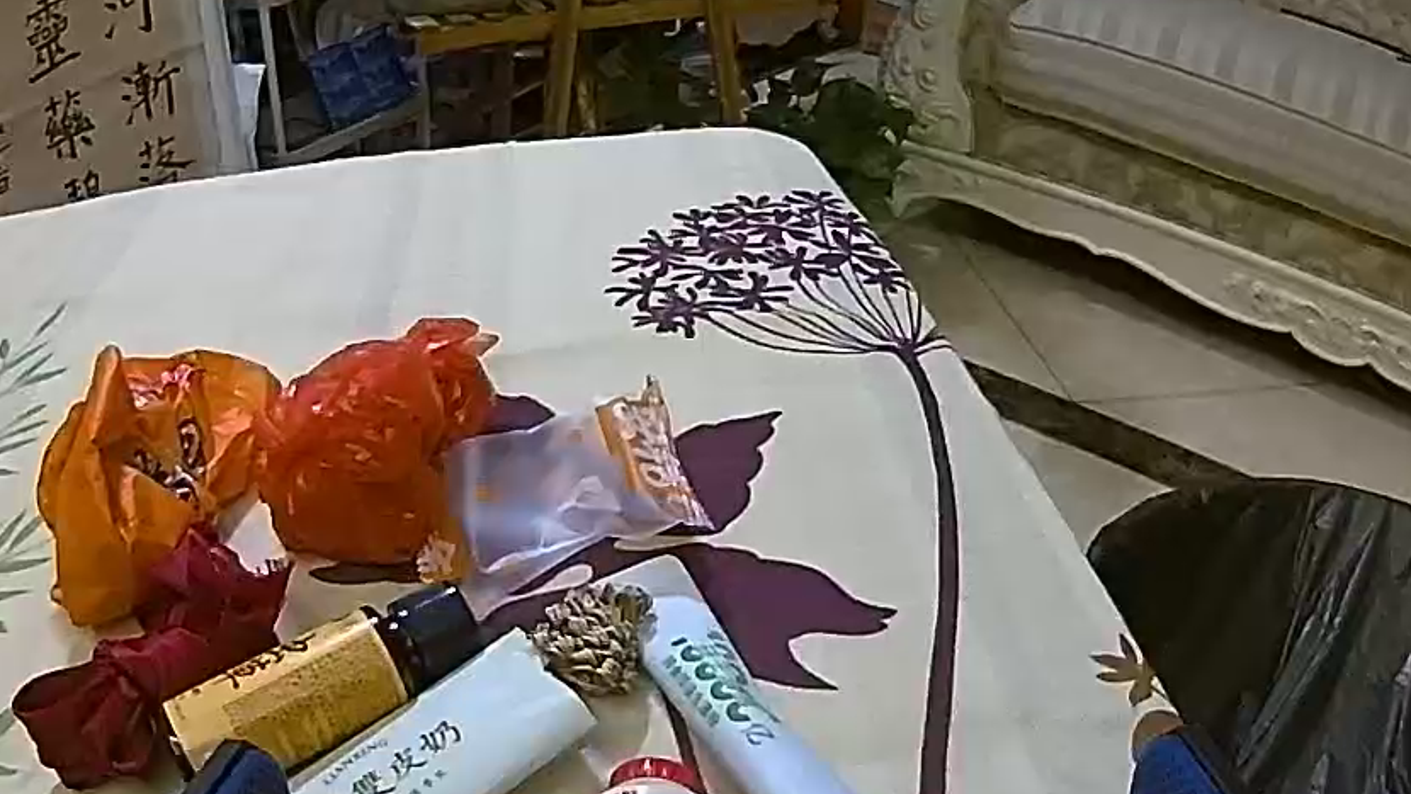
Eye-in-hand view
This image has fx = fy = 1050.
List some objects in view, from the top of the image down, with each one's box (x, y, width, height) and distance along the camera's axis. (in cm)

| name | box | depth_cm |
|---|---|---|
| orange plastic bag | [260, 318, 235, 248] | 23.1 |
| orange plastic bag | [37, 347, 242, 280] | 24.4 |
| dark red cloth | [12, 524, 277, 267] | 18.7 |
| yellow bottle | [163, 585, 316, 185] | 19.5 |

